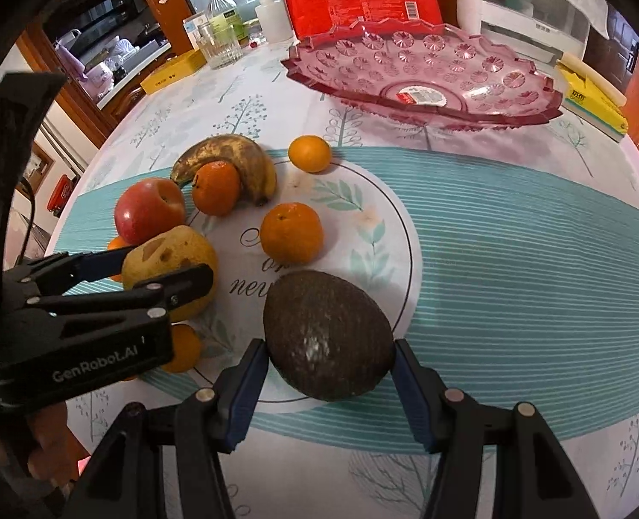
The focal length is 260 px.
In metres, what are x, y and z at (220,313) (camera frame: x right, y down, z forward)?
(-0.070, 0.037, 0.174)

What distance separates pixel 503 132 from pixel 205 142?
30.2 cm

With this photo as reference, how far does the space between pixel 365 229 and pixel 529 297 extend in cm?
12.7

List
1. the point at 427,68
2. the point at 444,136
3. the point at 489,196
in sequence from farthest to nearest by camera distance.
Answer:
the point at 427,68
the point at 444,136
the point at 489,196

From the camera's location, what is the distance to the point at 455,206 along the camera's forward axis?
0.173 metres

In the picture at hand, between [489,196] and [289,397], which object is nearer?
[289,397]

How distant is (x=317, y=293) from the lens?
114mm

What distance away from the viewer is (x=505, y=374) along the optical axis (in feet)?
0.388

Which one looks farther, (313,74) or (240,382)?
(313,74)

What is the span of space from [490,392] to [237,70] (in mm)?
565

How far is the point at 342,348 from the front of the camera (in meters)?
0.098

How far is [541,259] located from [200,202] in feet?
0.869

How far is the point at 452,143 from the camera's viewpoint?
0.200 metres

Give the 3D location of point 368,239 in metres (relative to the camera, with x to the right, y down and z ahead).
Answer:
(0.033, -0.014, 0.175)

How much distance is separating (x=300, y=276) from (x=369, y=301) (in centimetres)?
3.5

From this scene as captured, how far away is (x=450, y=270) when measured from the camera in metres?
0.154

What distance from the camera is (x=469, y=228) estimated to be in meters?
0.164

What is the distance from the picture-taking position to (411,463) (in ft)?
0.359

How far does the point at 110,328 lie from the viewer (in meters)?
0.063

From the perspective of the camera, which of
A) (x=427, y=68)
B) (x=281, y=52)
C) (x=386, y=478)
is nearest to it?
(x=386, y=478)

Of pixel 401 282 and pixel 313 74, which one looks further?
pixel 313 74

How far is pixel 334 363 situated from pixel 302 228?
3.27 inches

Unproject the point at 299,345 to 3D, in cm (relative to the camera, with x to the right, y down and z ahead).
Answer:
(-0.8, 3.5, 10.2)
